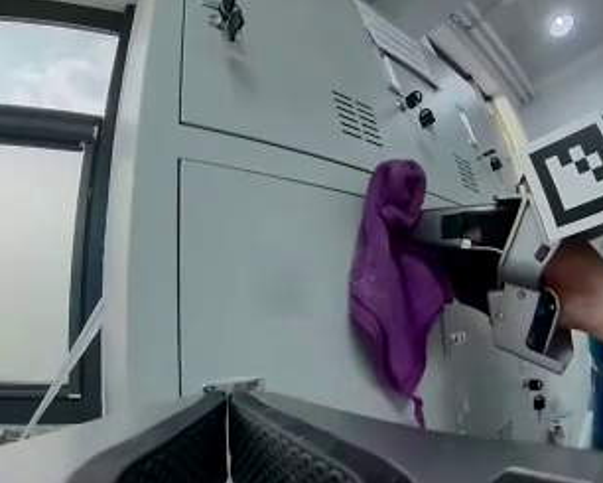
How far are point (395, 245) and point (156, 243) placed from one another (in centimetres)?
20.0

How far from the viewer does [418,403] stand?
0.268 metres

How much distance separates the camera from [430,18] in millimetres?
1447

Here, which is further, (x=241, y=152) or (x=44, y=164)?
(x=44, y=164)

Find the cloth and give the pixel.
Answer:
[391,278]

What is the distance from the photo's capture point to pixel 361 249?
263 millimetres

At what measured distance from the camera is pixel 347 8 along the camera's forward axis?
0.458 metres

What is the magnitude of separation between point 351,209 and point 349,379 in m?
0.147

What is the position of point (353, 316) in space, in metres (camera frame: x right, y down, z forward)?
(0.044, 0.060, 0.243)

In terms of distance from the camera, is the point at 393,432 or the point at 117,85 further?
the point at 117,85

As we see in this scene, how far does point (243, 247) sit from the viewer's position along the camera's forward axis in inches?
7.81

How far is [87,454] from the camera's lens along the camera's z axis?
0.051m

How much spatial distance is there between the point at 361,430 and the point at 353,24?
0.553 m

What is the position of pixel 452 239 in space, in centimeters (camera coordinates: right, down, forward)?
(11.8, -0.2, 23.2)

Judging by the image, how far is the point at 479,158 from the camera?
609 millimetres

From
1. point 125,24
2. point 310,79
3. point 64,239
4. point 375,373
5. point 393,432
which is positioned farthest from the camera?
point 125,24

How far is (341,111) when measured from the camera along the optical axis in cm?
32.3

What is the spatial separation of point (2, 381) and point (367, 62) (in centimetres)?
104.6
